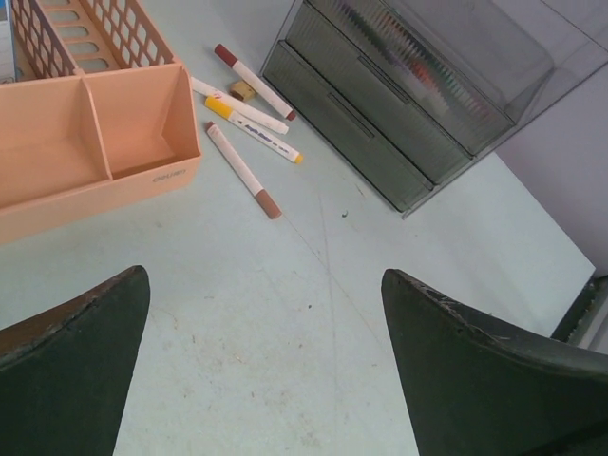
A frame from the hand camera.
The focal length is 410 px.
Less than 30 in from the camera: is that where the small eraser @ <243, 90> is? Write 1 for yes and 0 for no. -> 1
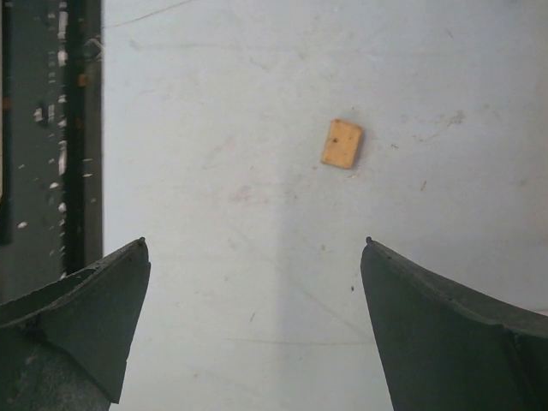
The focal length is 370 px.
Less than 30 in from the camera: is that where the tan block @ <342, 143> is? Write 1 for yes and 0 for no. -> 1
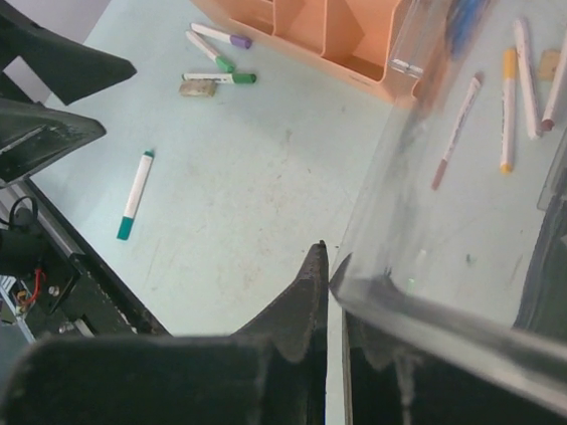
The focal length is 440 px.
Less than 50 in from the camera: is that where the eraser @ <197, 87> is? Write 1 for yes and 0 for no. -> 1
